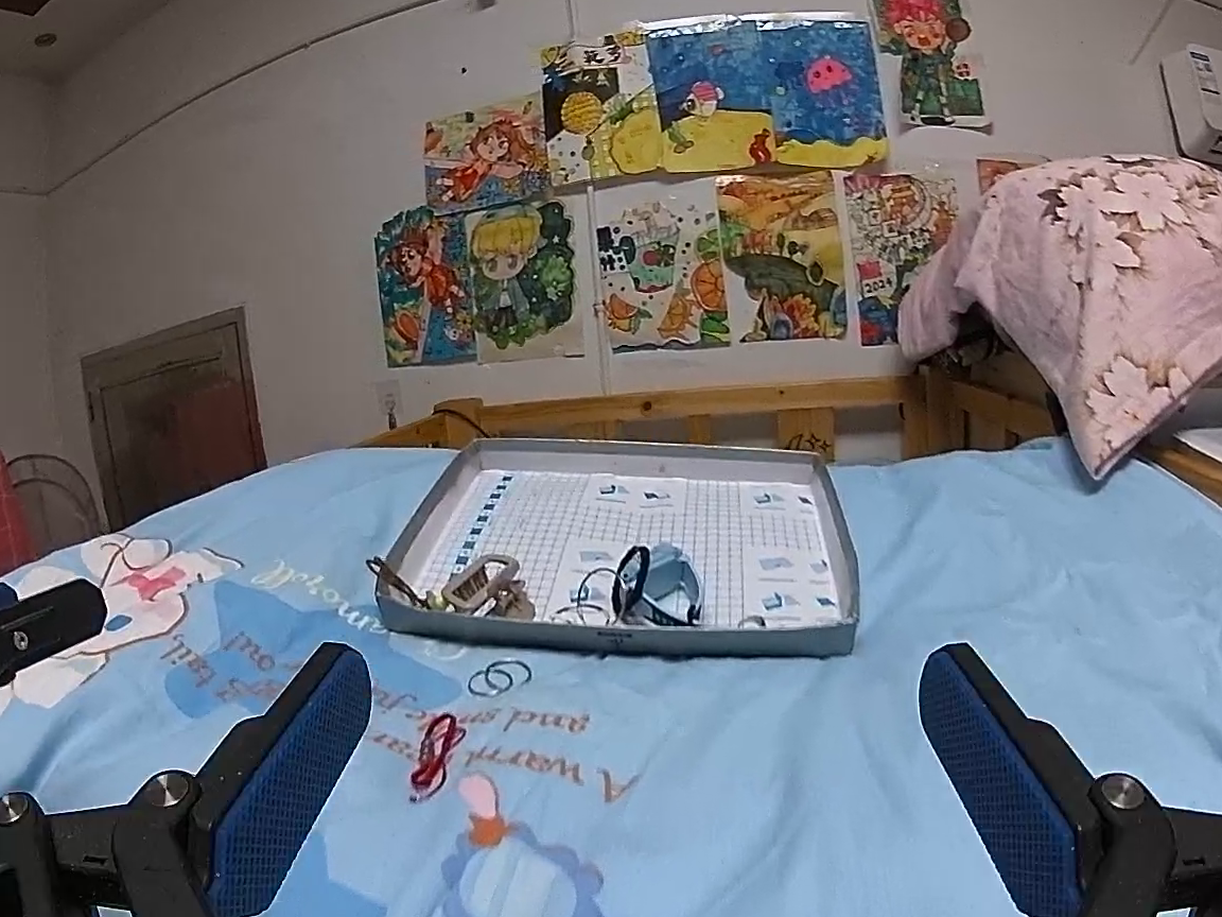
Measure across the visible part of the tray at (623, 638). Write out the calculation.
Actual span ≈ 37.7 cm
Opposite edges: (397, 538), (856, 561)
Span in pixels = √((856 - 397)² + (561 - 538)²) = 460 px
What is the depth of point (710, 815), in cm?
26.6
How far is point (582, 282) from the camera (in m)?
1.41
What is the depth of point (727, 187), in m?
1.31
